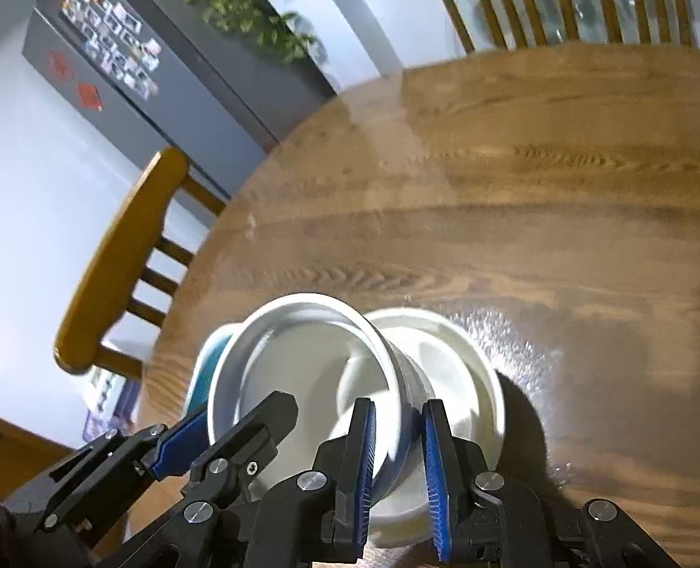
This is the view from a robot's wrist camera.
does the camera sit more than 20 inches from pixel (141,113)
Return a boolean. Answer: true
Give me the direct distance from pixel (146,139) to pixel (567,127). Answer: 62.6 inches
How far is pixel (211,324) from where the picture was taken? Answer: 17.2 inches
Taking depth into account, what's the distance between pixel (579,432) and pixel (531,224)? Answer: 6.5 inches
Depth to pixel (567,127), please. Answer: 11.8 inches
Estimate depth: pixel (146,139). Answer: 53.2 inches
